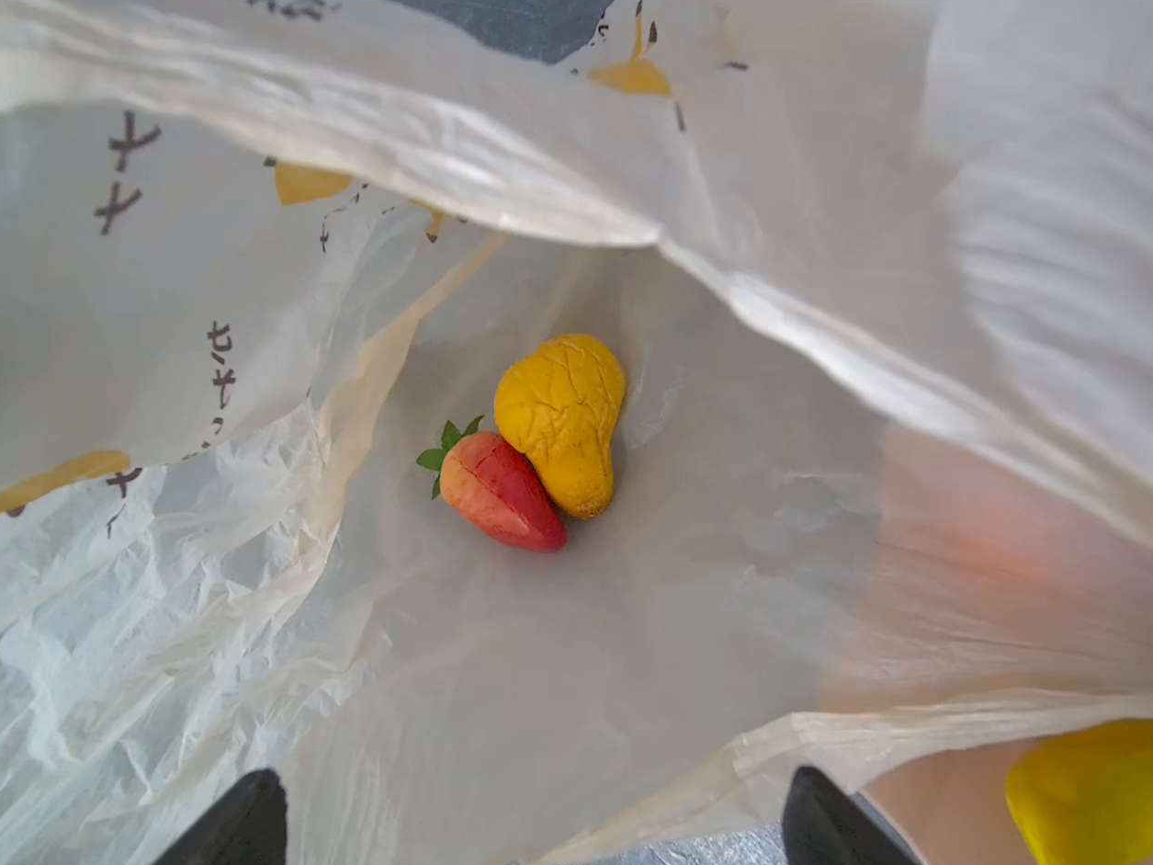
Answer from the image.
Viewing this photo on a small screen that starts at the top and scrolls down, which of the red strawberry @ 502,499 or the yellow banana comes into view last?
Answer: The yellow banana
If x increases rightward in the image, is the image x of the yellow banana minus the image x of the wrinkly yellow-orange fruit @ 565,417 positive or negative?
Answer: Positive
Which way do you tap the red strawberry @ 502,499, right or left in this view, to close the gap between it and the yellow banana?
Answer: Right
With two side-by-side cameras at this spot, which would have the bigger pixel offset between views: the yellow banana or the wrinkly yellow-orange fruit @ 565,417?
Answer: The yellow banana
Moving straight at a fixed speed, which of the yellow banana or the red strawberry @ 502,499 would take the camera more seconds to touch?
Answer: The red strawberry
